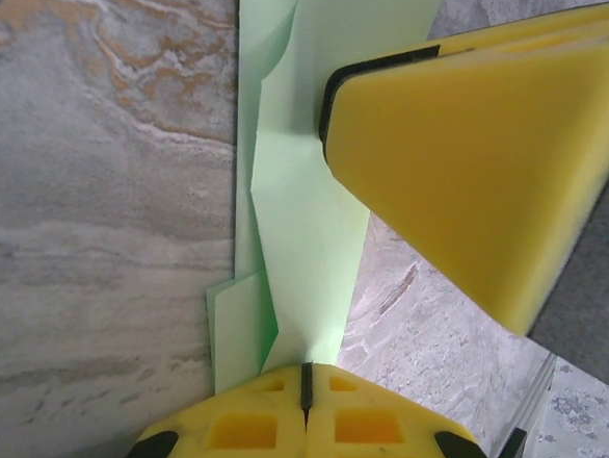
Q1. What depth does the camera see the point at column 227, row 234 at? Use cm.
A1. 7

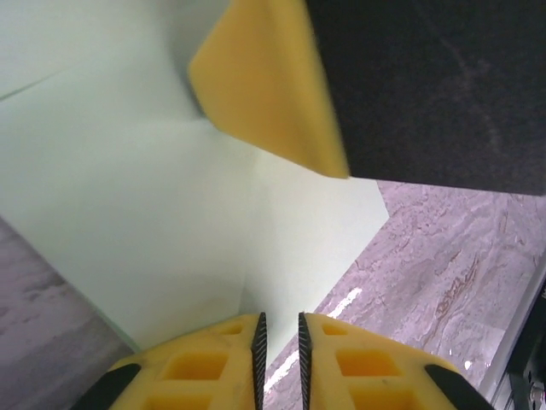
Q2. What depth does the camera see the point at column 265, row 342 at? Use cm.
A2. 9

